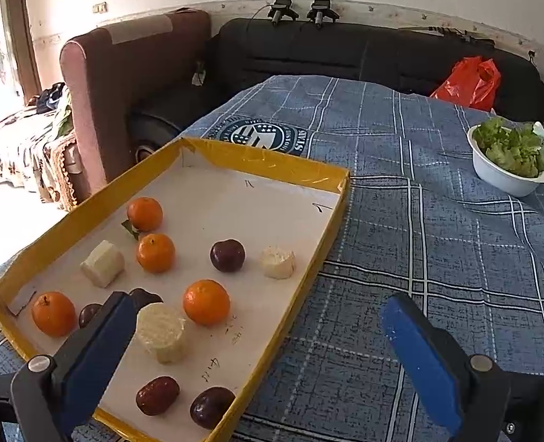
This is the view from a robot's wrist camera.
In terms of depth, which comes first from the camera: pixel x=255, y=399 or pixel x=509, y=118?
Pixel x=255, y=399.
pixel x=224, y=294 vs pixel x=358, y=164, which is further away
Pixel x=358, y=164.
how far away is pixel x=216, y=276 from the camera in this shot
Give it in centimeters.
Approximately 27.5 cm.
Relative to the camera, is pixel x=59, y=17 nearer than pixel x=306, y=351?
No.
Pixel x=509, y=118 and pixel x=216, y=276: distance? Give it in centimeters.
Approximately 159.0 cm.
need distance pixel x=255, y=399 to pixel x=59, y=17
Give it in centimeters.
Approximately 322.1 cm.
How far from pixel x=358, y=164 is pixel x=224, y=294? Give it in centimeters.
Approximately 26.6 cm.
